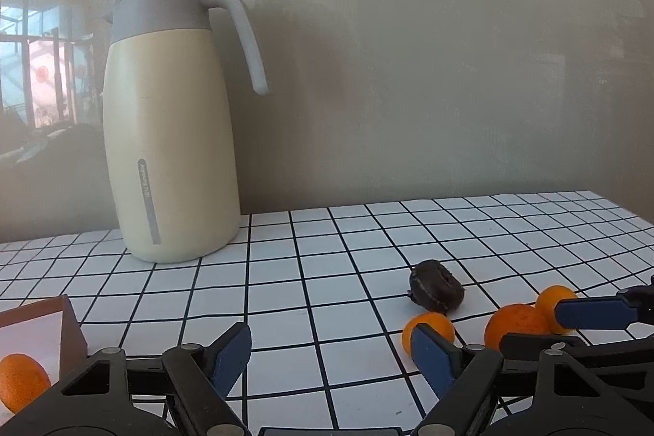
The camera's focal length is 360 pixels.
Q1. Am I right that the dark wrinkled fruit at pixel x=434, y=287 is wider than 2.1 cm? True or false?
A1. true

Q2. nearer the camera? the small orange fruit at pixel x=517, y=317 or the dark wrinkled fruit at pixel x=434, y=287
A2. the small orange fruit

